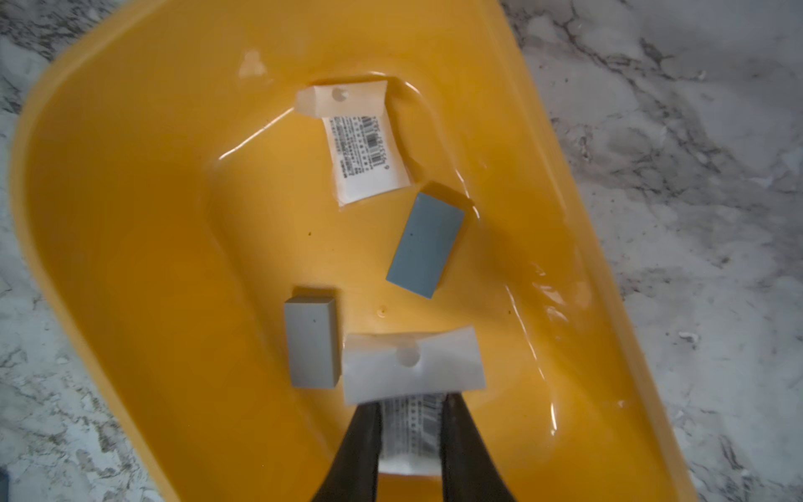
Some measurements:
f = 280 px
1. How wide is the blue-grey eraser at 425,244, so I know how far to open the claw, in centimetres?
Somewhere near 2.5 centimetres.
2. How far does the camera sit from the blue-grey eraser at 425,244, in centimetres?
About 13.8 centimetres.
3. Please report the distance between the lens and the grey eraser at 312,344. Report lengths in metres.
0.150 metres or so.
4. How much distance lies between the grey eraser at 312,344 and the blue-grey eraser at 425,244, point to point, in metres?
Around 0.078 metres, point to point.
